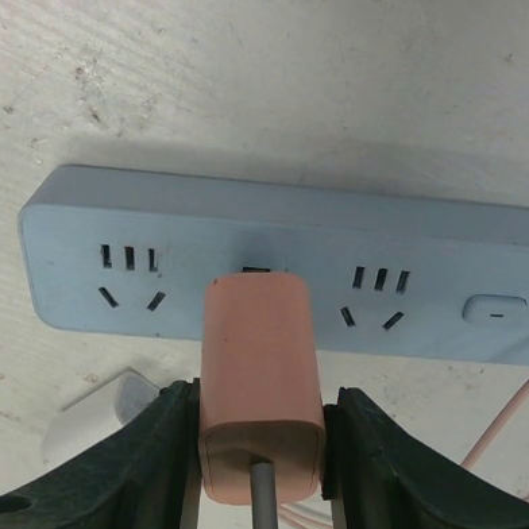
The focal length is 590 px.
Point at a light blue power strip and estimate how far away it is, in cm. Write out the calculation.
Pixel: (446, 280)
Endpoints: (319, 347), (333, 191)
Apparent size = sqrt((333 - 319)**2 + (347 - 191)**2) = 157 px
True size ~ 4.7 cm
Distance from the camera = focal length * true size / apparent size = 590 * 4.7 / 157 = 17.7 cm
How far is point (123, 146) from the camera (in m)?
0.168
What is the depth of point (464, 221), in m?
0.168
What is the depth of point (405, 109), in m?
0.162
